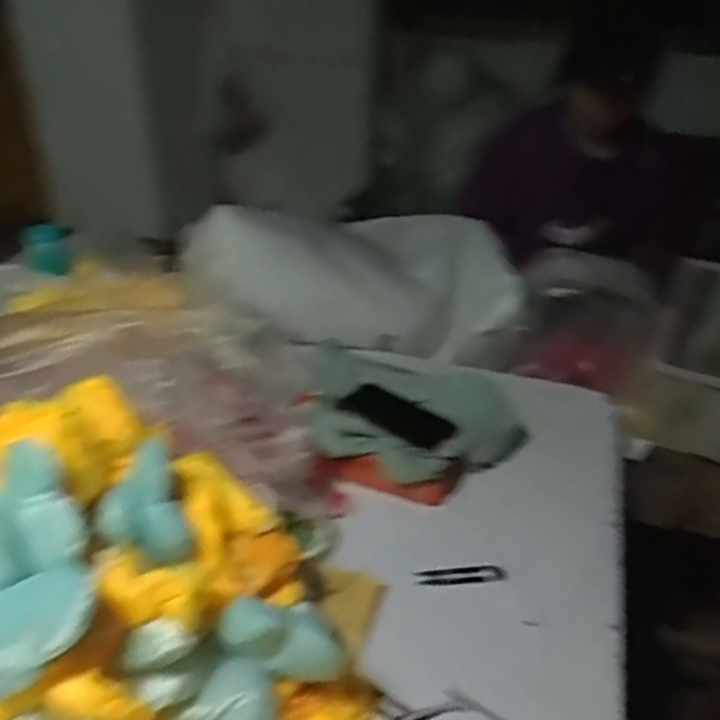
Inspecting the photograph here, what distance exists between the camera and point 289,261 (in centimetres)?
124.7

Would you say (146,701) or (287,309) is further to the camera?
(287,309)

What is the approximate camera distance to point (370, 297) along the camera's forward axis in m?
1.234

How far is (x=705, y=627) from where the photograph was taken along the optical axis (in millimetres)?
1375

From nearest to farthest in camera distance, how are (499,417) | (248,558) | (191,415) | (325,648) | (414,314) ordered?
(325,648) < (248,558) < (191,415) < (499,417) < (414,314)

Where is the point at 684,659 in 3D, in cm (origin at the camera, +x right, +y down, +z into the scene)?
(63.8, 58.8, 140.1)

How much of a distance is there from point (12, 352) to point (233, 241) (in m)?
0.458

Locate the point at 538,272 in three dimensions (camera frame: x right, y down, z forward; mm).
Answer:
(325, -159, 1301)

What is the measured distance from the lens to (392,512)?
89.6 centimetres

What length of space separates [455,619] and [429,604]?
0.111ft

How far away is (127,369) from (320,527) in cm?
30.4

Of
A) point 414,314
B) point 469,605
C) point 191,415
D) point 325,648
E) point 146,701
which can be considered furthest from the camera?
point 414,314

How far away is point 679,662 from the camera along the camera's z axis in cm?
140.7

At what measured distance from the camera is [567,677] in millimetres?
742

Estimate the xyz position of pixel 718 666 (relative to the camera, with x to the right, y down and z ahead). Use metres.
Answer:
(0.698, 0.596, 1.388)

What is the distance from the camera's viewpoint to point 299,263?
1.245 metres

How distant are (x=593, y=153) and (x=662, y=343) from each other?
397 millimetres

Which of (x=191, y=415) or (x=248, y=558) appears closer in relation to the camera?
(x=248, y=558)

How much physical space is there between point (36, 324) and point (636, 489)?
0.903 meters

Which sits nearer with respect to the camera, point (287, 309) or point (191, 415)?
point (191, 415)

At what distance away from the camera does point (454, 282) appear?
4.299ft

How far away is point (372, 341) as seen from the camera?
1.236 meters

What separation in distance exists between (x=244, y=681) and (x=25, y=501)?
234mm
